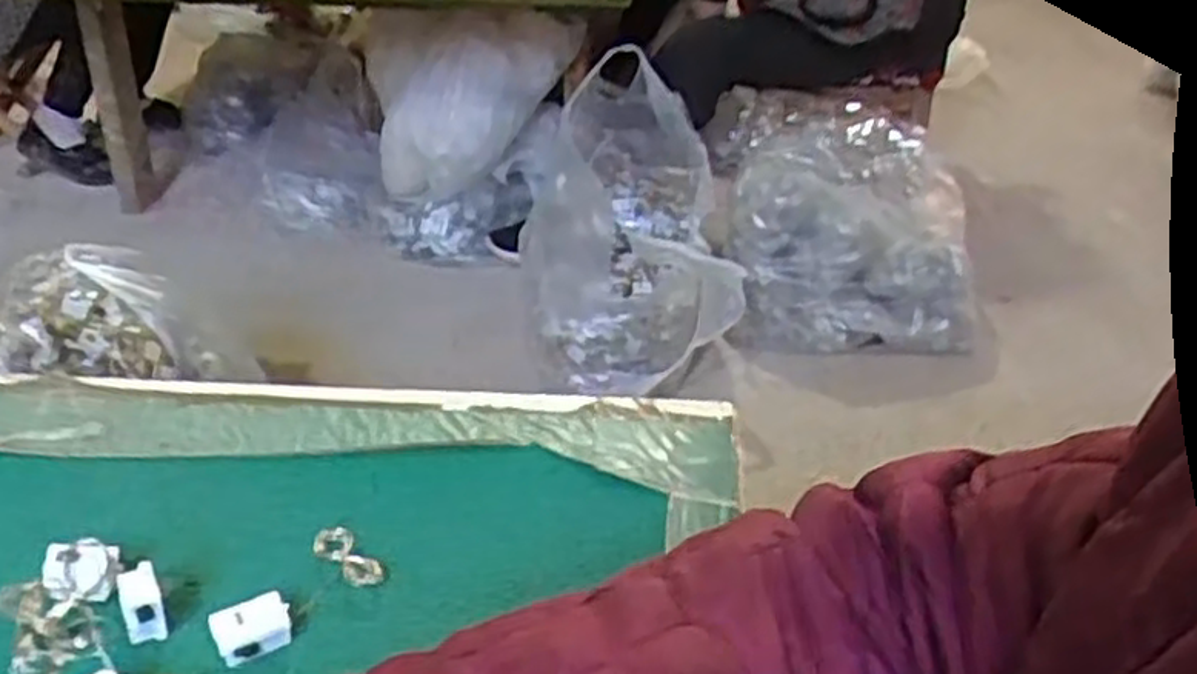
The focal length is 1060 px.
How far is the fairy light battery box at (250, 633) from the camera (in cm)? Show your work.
Edge pixels: (211, 637), (289, 606)
Real size: about 3.2 cm
Apparent size = sqrt((289 - 211)^2 + (637 - 606)^2) = 84 px
Distance from the camera = focal length * real size / apparent size = 1060 * 3.2 / 84 = 40.4 cm
